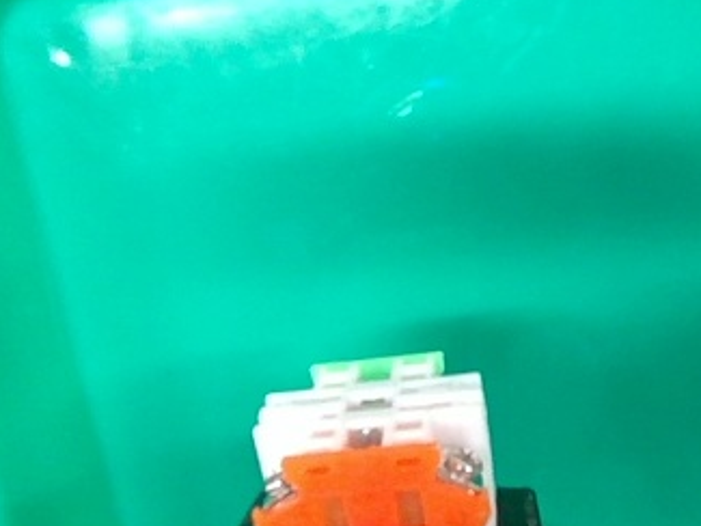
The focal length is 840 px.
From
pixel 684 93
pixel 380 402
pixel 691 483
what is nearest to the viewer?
pixel 380 402

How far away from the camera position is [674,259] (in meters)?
0.191

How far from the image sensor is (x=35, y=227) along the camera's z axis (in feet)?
0.672

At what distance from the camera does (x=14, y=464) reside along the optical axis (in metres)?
0.198

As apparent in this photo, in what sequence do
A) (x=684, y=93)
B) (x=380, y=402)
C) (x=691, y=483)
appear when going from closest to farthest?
(x=380, y=402), (x=684, y=93), (x=691, y=483)

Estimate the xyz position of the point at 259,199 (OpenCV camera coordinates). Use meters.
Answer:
(-0.021, -0.015, 0.199)

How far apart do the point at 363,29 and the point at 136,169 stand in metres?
0.062

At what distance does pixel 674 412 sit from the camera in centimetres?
20.0

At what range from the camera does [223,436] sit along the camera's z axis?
215 millimetres

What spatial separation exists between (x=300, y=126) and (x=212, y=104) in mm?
21

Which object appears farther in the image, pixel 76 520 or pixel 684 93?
pixel 76 520

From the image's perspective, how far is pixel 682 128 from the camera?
184 mm

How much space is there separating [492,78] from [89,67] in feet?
0.300

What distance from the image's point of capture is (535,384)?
0.664 feet

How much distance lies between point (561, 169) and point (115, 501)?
0.140m

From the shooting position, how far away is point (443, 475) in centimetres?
12.3

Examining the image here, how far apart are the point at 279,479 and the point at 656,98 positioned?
11.9 centimetres

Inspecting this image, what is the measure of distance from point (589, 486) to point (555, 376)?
31 millimetres

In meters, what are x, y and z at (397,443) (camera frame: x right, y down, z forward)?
(0.007, 0.027, 0.128)

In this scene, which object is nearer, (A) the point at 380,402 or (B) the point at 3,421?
(A) the point at 380,402

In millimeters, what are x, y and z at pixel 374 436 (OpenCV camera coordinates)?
(4, 27, 132)

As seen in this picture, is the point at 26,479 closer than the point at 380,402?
No

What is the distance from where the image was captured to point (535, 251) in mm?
195
